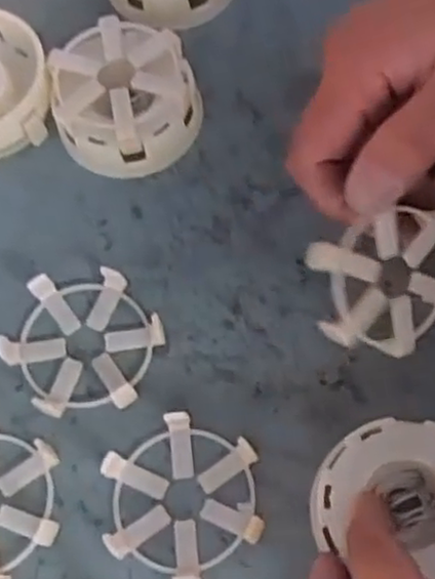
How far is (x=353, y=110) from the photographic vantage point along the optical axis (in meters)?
0.269

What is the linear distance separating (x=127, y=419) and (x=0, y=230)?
10.8 cm

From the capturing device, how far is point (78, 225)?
13.30 inches

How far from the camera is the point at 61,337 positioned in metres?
0.314

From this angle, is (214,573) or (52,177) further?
(52,177)

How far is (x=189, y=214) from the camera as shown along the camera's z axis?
0.334 meters

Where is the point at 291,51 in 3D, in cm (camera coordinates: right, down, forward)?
(3.6, -11.4, 35.8)

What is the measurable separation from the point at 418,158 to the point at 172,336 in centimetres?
12.3

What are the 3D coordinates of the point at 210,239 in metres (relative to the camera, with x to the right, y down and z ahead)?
(-0.003, -0.022, 0.329)

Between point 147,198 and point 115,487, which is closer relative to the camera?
point 115,487

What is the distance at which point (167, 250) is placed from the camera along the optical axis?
0.330m

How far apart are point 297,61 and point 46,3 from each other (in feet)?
0.444

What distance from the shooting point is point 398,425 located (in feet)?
0.882

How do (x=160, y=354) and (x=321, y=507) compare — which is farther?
(x=160, y=354)

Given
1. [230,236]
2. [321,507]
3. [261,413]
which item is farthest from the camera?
[230,236]

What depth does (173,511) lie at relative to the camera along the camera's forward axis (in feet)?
0.925

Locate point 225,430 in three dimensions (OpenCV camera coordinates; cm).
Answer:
(0.3, 5.8, 29.5)

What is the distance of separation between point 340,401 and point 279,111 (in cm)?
14.1

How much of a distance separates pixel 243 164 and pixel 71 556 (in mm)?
185

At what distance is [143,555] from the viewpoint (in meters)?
0.277

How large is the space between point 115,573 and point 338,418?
0.106m

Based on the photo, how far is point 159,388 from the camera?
11.92 inches

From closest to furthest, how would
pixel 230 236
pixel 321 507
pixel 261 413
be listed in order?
pixel 321 507
pixel 261 413
pixel 230 236
